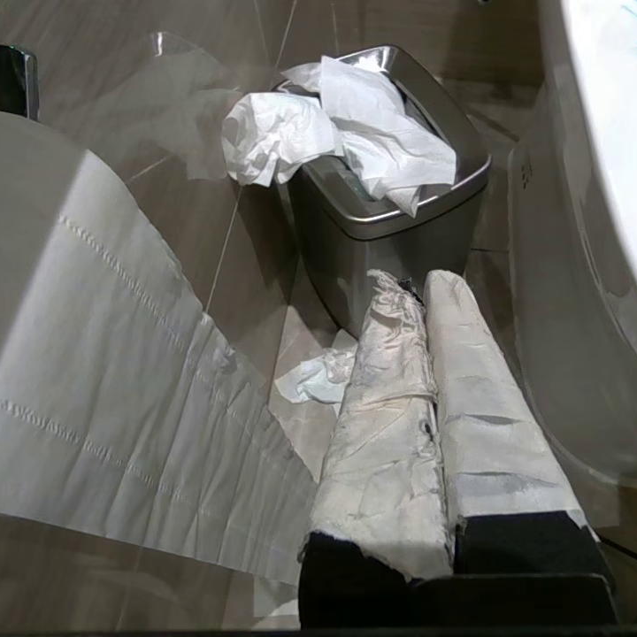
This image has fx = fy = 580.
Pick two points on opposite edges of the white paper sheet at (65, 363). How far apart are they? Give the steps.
Real span ≈ 10.0 cm
Edges: (32, 519), (108, 168)
Span in the image = √((108 − 32)² + (519 − 168)²) = 359 px
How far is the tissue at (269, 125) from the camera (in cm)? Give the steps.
Real span ≈ 8.7 cm
Edges: (254, 93), (293, 172)
Span in the image = √((293 − 254)² + (172 − 93)²) = 88 px
Depth = focal length × real span ÷ span in the image = 580 × 8.7 ÷ 88 = 57.3 cm
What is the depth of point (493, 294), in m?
0.842
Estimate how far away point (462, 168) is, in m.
0.557
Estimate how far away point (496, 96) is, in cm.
107.5
